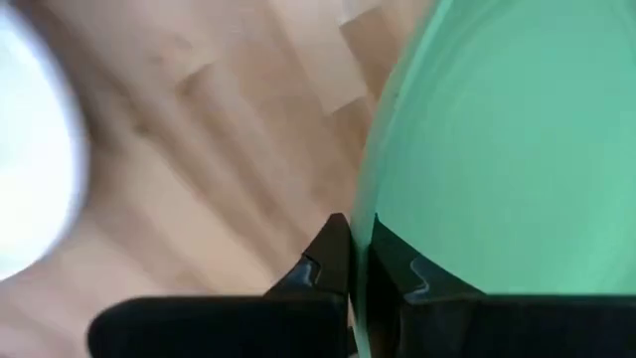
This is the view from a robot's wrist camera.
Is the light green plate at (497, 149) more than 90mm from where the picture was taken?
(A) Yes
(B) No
A

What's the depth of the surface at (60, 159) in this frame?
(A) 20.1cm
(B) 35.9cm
A

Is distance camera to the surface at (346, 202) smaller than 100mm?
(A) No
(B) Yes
A

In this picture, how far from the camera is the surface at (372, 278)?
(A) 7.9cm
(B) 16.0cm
A

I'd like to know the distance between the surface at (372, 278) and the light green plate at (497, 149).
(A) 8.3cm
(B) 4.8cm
A

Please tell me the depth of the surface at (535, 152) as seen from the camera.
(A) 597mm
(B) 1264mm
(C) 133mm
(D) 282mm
C

